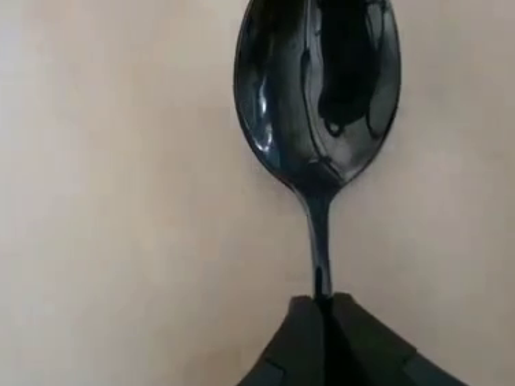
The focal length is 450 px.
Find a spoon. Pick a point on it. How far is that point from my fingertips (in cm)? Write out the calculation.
Where the fingertips would meet: at (326, 320), depth ≈ 10.9 cm
Spoon: at (318, 92), depth ≈ 10.1 cm
Forward = object depth - fingertip depth = 10.1 - 10.9 = -0.8 cm
Right of the fingertips ≈ -0.3 cm
Down from the fingertips ≈ -5.3 cm
Distance = √(forward² + right² + down²) = √((-0.8)² + (-0.3)² + (-5.3)²) = 5.4 cm
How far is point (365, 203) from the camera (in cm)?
12.1
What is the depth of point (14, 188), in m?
0.12
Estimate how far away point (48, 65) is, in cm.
12.4
